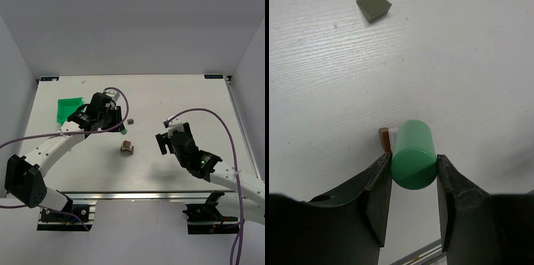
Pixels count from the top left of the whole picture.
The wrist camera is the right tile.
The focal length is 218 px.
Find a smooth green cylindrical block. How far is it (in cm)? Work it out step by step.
Location: (411, 141)
Edge pixels: (393, 154), (435, 154)
Span in pixels = 435 - 393 = 42 px
Physical span ≈ 2.6 cm
Depth = focal length · physical span / span in pixels = 218 · 2.6 / 42 = 13.5 cm
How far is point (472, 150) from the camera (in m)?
0.357
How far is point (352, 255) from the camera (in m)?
0.072
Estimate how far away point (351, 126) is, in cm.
28.8
